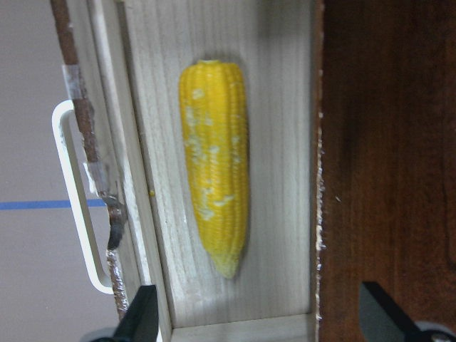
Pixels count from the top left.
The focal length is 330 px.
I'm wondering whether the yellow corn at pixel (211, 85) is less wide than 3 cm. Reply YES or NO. NO.
